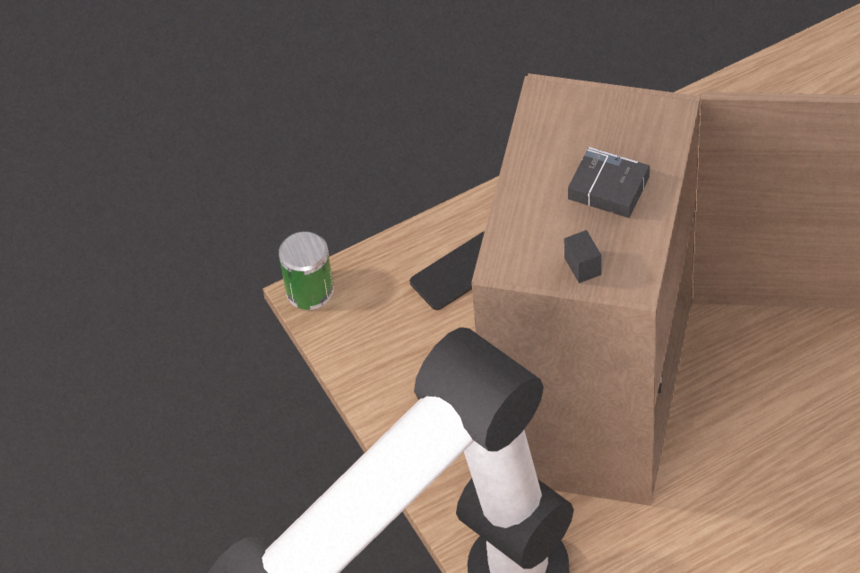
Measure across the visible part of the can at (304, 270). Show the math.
True span ~ 7.3 cm
Edges: (282, 274), (330, 266)
Apparent span = sqrt((330 - 282)**2 + (274 - 266)**2) = 49 px
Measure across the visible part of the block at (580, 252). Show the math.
True span ~ 6.0 cm
Edges: (572, 236), (593, 277)
Apparent span = sqrt((593 - 572)**2 + (277 - 236)**2) = 46 px
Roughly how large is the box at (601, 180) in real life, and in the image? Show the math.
True span ~ 9.3 cm
Edges: (575, 172), (641, 192)
Apparent span = sqrt((641 - 575)**2 + (192 - 172)**2) = 69 px
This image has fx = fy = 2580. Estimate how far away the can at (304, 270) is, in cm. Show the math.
Depth = focal length * true span / apparent span = 2580 * 7.3 / 49 = 384.4 cm
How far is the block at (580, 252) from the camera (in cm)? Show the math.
Depth = focal length * true span / apparent span = 2580 * 6.0 / 46 = 336.5 cm
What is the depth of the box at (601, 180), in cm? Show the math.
Depth = focal length * true span / apparent span = 2580 * 9.3 / 69 = 347.7 cm
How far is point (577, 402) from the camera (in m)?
3.531
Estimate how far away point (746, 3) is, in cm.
534.7
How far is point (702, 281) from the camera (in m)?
3.861
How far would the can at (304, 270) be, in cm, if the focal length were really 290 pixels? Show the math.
Depth = focal length * true span / apparent span = 290 * 7.3 / 49 = 43.2 cm
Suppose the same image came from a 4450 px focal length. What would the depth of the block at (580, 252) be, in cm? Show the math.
Depth = focal length * true span / apparent span = 4450 * 6.0 / 46 = 580.4 cm
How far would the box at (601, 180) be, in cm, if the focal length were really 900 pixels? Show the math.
Depth = focal length * true span / apparent span = 900 * 9.3 / 69 = 121.3 cm
